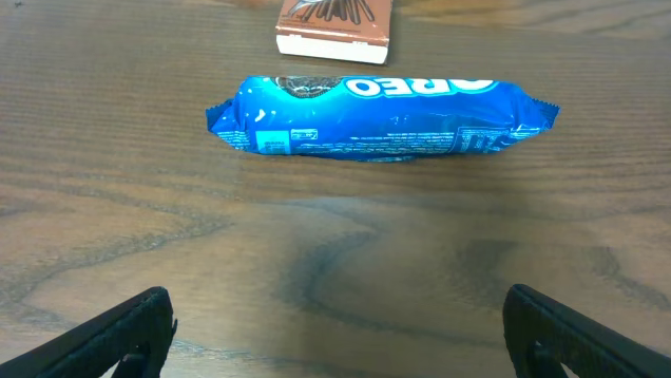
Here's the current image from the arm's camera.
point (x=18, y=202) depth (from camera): 18.3 centimetres.
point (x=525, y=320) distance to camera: 8.2 centimetres.
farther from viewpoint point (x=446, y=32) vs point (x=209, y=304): Point (x=446, y=32).
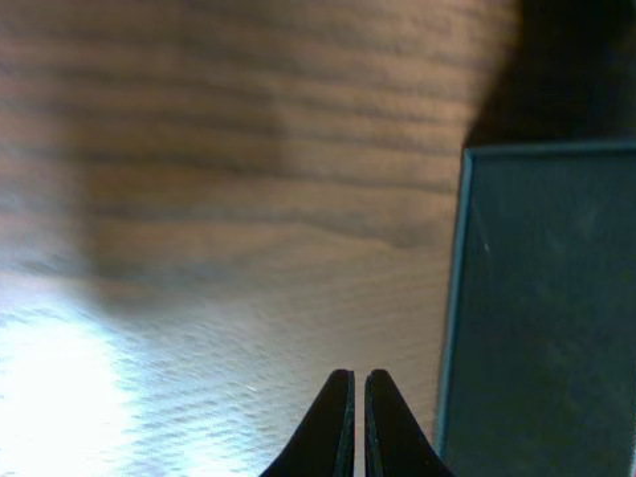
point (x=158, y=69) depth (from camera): 12.6 centimetres.
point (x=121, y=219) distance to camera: 13.0 centimetres.
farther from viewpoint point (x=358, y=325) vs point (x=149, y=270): Point (x=358, y=325).
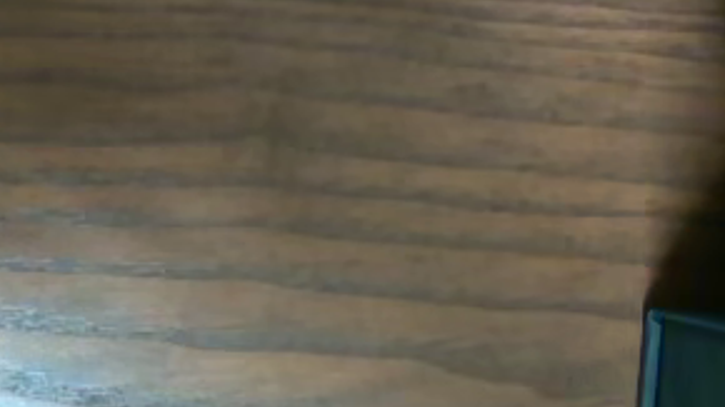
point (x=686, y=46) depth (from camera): 22.2 centimetres.
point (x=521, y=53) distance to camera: 20.9 centimetres.
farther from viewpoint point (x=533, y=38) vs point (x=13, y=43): Point (x=533, y=38).
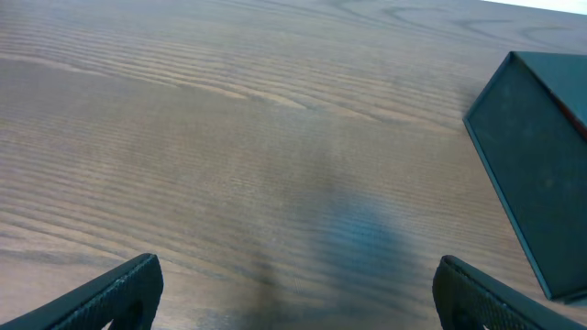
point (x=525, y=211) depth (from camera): 22.8 centimetres.
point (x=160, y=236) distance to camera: 21.5 centimetres.
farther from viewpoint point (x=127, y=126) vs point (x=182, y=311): Point (x=127, y=126).
